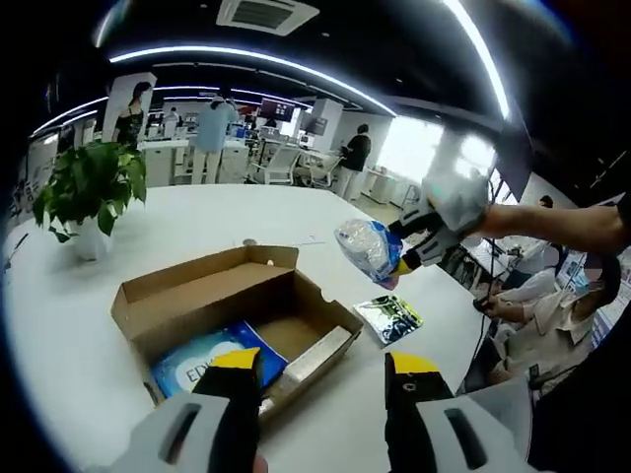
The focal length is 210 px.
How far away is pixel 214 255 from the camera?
0.383 m

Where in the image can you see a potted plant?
(84,192)

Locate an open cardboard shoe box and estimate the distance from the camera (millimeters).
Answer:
(198, 286), 313 millimeters

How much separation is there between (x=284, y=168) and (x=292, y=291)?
8.184ft

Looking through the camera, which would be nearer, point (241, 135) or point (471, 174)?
point (471, 174)

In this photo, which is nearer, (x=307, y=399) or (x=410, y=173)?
(x=307, y=399)

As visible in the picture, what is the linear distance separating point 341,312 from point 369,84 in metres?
4.904

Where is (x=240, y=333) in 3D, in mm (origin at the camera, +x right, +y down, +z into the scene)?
(-129, 118, 281)

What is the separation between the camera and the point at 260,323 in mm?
339

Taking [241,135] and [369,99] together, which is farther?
[241,135]

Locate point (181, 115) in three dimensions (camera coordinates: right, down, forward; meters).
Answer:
(-3.977, -3.891, 3.727)

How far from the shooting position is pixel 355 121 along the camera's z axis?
16.215ft

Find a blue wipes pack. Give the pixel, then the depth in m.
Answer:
[202,363], 0.217 m

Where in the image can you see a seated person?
(552,315)

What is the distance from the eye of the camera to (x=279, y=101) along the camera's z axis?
8.138ft

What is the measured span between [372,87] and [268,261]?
489.6cm

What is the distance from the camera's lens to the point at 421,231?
30.8 centimetres

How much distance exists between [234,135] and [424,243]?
18.030 feet

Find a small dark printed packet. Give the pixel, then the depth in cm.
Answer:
(388, 318), 43.9 cm

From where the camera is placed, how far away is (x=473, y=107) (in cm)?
231.7

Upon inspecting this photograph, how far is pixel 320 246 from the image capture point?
64.6cm

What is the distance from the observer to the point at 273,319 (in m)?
0.355
